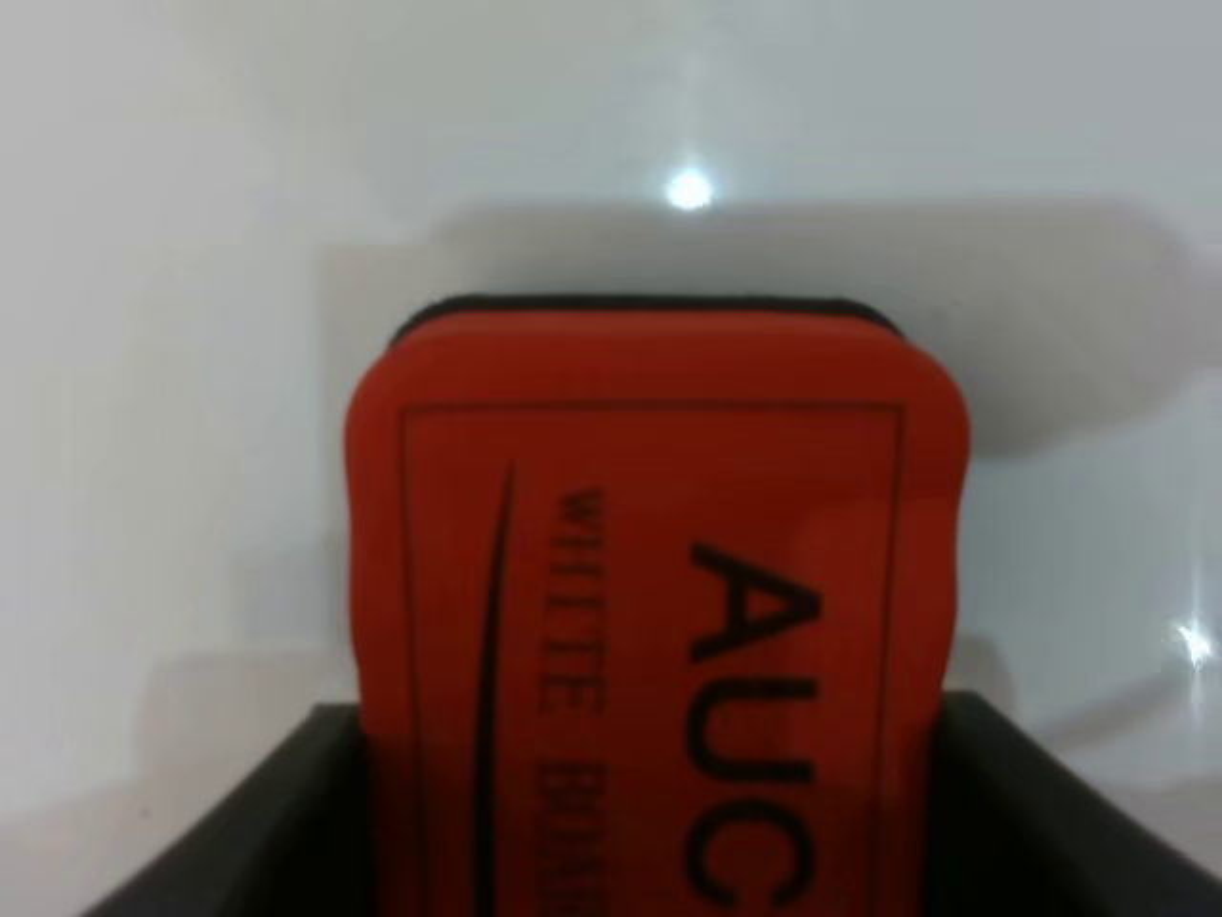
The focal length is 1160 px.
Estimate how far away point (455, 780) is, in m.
0.111
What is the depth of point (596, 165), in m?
0.141
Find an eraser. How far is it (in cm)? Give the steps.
Position in the image: (657, 614)
Edge pixels: (352, 610), (955, 610)
Size in the image = 955 - 352 = 603 px
Actual size: about 5.6 cm
Depth = focal length * actual size / size in the image = 1160 * 5.6 / 603 = 10.8 cm
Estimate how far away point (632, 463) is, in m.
0.105
